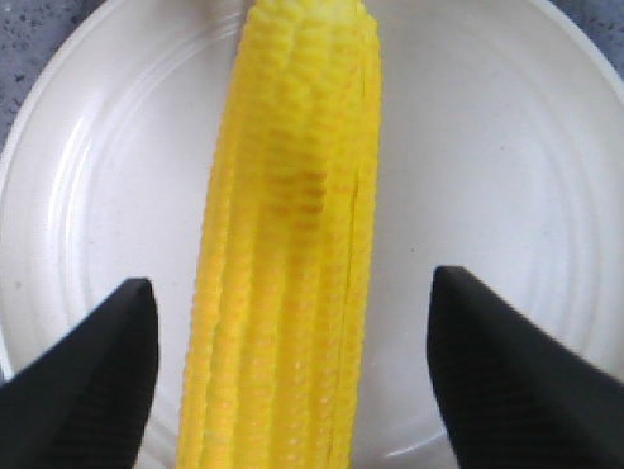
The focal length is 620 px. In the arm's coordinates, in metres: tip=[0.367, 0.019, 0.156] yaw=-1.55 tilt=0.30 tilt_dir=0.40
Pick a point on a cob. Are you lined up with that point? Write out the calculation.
Cob: pixel (287, 230)
Spot straight below the gripper: (302, 276)
Error right in the picture: about -0.003 m
Error up in the picture: about 0.010 m
Picture right, in the arm's axes = (cos(yaw), sin(yaw)) = (cos(-1.55), sin(-1.55)) = (0.021, -1.000)
Picture up, in the arm's axes = (-sin(yaw), cos(yaw)) = (1.000, 0.021)
Move = error right * picture right + error up * picture up = -0.003 * (0.021, -1.000) + 0.010 * (1.000, 0.021) = (0.010, 0.003) m
Target = tip + move = (0.367, 0.019) + (0.010, 0.003) = (0.377, 0.022) m
Distance to move = sqrt(0.010^2 + 0.003^2) = 0.010 m
Lined up (within 0.02 m)? 0.010 < 0.02, so yes
